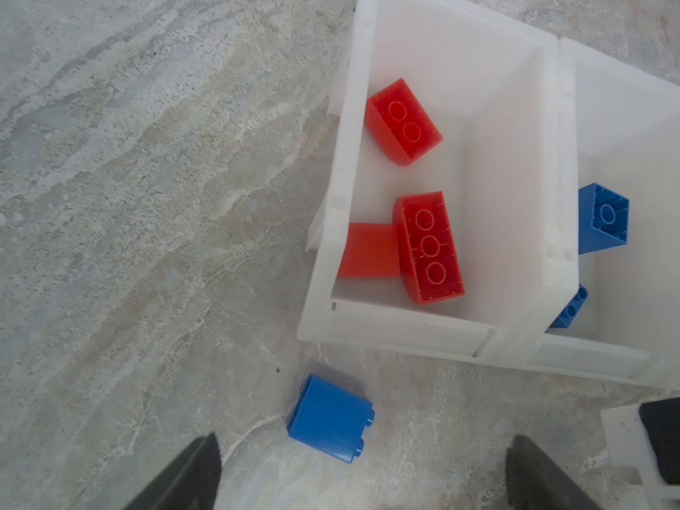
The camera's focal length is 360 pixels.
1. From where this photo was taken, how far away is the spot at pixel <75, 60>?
~8.5 inches
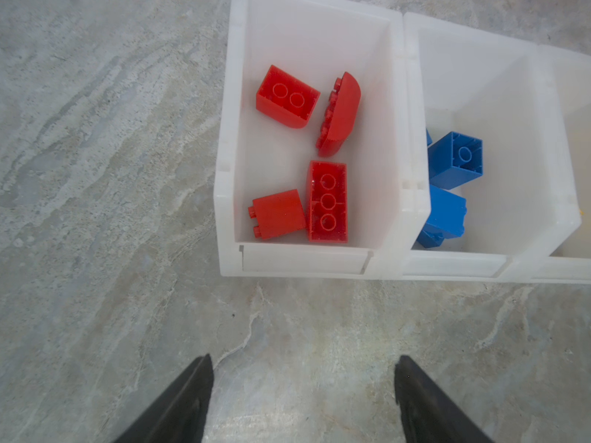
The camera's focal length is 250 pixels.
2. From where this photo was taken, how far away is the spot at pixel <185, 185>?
~8.3 inches
